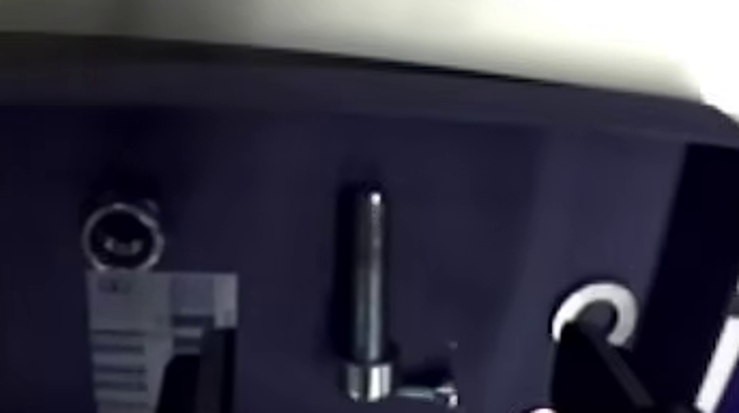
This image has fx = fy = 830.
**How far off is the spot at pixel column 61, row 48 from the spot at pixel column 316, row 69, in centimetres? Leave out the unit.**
5.6

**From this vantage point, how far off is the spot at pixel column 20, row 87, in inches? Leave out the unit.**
5.6

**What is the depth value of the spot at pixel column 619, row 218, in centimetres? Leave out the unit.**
19.9

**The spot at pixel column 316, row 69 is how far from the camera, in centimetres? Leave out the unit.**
17.2

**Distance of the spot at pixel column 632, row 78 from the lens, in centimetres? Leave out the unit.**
18.9

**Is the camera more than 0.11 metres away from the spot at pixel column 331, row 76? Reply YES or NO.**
YES

